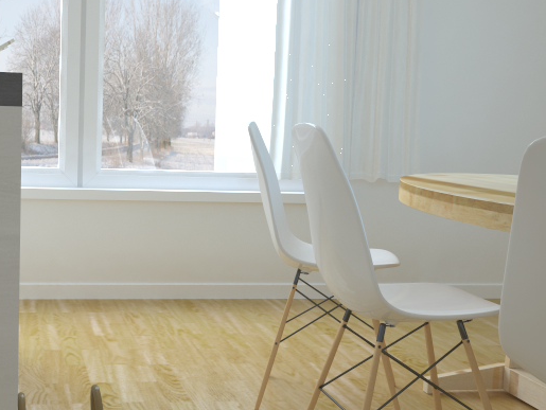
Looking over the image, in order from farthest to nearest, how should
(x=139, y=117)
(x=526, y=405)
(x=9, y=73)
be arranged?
(x=139, y=117) → (x=526, y=405) → (x=9, y=73)

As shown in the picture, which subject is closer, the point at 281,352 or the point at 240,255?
the point at 281,352

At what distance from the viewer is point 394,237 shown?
4.96m

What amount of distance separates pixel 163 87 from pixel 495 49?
1737 millimetres

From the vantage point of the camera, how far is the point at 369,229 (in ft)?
16.1

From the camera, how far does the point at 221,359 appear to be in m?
3.53

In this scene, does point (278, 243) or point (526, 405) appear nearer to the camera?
point (278, 243)

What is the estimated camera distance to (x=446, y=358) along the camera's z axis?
375cm

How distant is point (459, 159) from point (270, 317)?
1.40 metres

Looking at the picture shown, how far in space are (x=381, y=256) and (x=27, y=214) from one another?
200 cm

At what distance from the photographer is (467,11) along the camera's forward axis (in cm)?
494

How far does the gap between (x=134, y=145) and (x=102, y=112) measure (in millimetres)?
228

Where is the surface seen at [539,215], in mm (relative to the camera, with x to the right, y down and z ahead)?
(426, 17, 1568)

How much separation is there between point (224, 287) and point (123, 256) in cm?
54

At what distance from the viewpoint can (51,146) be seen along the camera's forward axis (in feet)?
14.9

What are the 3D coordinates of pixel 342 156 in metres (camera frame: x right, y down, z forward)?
(0.34, -0.24, 4.68)

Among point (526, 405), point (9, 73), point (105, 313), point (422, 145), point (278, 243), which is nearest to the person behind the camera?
point (9, 73)

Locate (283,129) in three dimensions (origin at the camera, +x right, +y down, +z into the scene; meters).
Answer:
(0.05, -0.37, 4.64)

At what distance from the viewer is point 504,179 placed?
11.0 feet

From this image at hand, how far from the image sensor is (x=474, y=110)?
5008 mm

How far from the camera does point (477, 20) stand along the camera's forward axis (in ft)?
16.3

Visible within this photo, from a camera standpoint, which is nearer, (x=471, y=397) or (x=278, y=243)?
(x=278, y=243)

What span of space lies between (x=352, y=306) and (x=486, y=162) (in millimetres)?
2956
